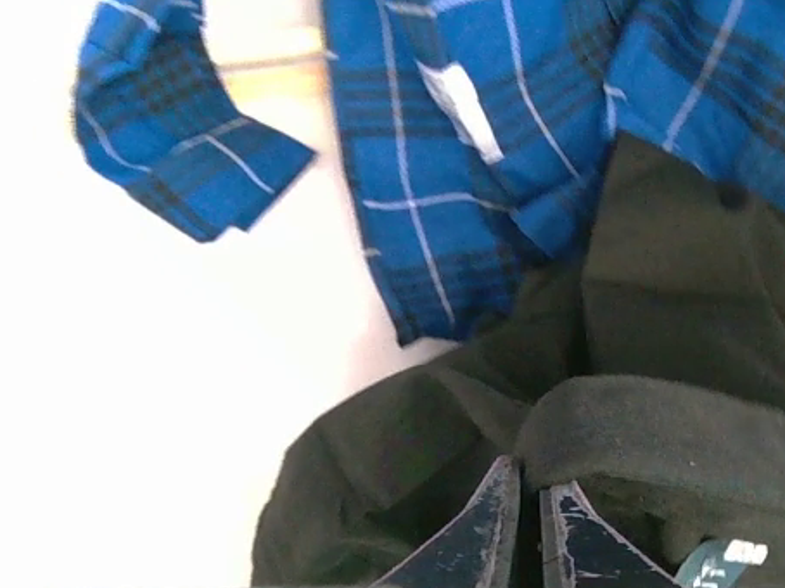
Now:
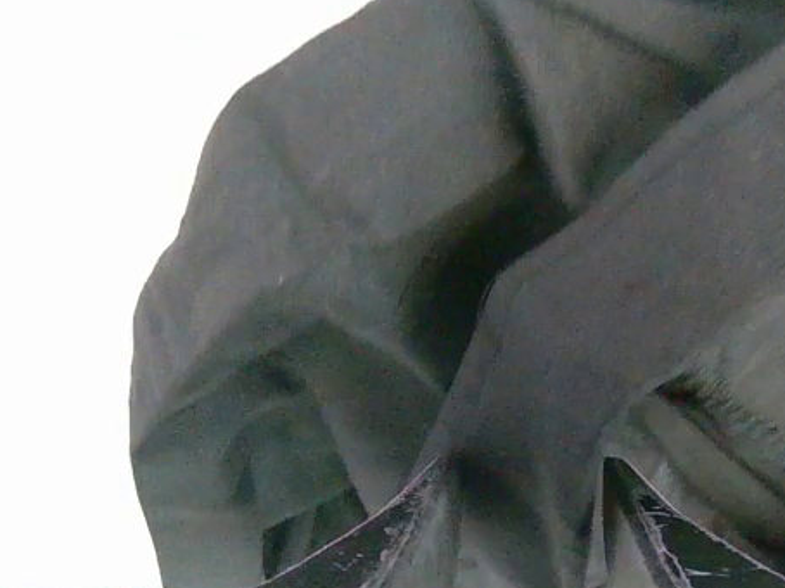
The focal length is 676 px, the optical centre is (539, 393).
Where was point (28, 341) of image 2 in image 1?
[121, 540]
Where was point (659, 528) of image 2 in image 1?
on the gripper
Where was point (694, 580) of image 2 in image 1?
on the gripper
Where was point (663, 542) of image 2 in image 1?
on the gripper
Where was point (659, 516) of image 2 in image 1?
on the gripper
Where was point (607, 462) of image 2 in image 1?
on the gripper
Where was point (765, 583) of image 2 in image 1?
on the gripper
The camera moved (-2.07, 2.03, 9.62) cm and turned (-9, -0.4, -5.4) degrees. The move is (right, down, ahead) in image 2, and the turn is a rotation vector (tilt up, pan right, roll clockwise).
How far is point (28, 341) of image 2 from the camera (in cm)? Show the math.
Same point in image 1: (121, 540)
Lens distortion: too large to triangulate
Depth ≈ 25.7 cm
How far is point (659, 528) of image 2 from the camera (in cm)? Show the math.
Same point in image 1: it moves with the camera, so can't triangulate
Depth ≈ 10.1 cm
